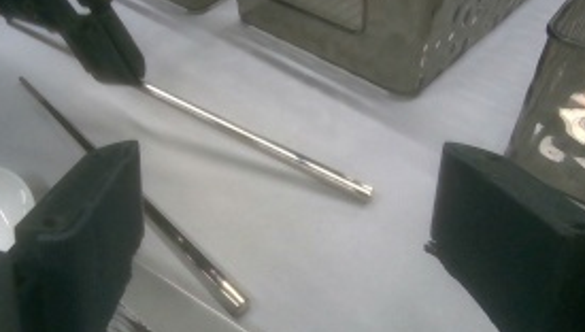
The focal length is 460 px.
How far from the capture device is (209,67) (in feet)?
1.006

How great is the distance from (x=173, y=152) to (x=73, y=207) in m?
0.189

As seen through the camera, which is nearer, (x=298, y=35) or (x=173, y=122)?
(x=173, y=122)

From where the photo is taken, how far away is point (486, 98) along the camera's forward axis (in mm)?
272

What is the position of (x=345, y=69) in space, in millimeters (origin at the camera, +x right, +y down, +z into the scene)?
(32, -61, 291)

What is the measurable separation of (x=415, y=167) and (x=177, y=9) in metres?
0.231

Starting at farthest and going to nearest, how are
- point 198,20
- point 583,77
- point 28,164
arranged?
point 198,20
point 28,164
point 583,77

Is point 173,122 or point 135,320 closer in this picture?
point 135,320

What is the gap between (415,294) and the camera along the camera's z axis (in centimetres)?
19.7

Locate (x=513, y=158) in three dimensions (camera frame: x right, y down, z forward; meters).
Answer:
(0.103, -0.004, 0.228)

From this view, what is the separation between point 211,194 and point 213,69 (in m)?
0.106

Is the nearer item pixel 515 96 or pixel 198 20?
pixel 515 96

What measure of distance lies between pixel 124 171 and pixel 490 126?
0.223 meters

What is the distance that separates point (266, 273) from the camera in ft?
0.672

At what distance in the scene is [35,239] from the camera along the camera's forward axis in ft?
0.204

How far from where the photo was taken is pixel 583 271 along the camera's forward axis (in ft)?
0.230

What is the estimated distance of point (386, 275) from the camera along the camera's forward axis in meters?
0.203

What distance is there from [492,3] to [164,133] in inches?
8.31

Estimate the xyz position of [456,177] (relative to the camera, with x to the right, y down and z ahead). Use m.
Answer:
(0.031, 0.002, 0.092)

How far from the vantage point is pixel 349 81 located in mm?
287

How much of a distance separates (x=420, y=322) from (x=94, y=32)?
7.76 inches

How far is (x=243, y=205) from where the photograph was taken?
229mm

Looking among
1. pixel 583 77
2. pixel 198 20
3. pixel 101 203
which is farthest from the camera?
pixel 198 20
